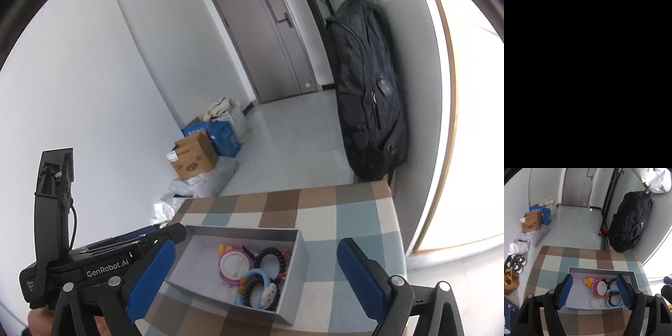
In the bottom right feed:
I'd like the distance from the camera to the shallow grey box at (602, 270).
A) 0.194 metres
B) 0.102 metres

A)

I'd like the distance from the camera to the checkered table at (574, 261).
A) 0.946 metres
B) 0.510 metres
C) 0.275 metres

C)

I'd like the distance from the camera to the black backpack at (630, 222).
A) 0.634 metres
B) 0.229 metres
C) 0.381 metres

C)

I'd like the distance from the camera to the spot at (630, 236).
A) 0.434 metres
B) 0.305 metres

A)

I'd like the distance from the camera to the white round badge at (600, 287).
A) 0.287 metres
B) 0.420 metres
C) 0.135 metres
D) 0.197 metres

D)

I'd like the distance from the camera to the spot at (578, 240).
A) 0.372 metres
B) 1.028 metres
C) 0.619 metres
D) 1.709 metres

B)

